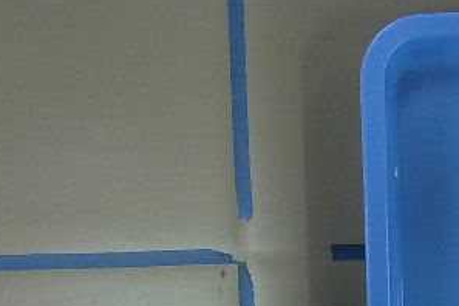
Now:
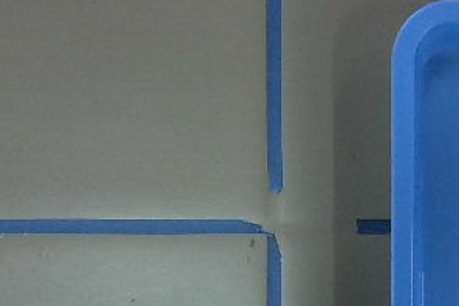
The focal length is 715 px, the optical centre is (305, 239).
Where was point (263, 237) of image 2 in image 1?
[234, 267]
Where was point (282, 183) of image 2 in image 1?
[251, 210]
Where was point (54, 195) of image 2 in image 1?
[15, 230]
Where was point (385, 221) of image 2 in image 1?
[360, 246]
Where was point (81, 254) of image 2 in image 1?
[44, 290]
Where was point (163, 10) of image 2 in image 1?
[120, 32]
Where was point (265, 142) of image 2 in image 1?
[232, 168]
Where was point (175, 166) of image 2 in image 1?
[139, 195]
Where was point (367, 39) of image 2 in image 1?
[336, 56]
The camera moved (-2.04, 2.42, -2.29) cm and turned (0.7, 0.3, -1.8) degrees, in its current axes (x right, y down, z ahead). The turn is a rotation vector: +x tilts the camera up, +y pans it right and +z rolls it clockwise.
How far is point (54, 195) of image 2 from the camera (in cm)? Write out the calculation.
Match in image 1: (15, 230)
Lens distortion: small
Without the rotation = (15, 230) rotated by (-0.7, -0.3, 1.8) degrees = (11, 230)
Parallax in x = 11 - 54 = -43 px
Pixels from centre = 11 - 305 = -294 px
Depth = (focal length * move right - pixels from centre * move ahead) / parallax = (715 * (-2.04) - (-294) * (-2.29)) / (-43) = (-1458.6 - 673.26) / (-43) = -2131.86 / (-43) = 49.6 cm
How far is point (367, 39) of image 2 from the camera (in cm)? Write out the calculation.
Match in image 1: (336, 56)
Lens distortion: small
Without the rotation = (336, 56) rotated by (-0.7, -0.3, 1.8) degrees = (338, 66)
Parallax in x = 338 - 367 = -29 px
Pixels from centre = 338 - 305 = 33 px
Depth = (focal length * move right - pixels from centre * move ahead) / parallax = (715 * (-2.04) - 33 * (-2.29)) / (-29) = (-1458.6 - (-75.57)) / (-29) = -1383.03 / (-29) = 47.7 cm
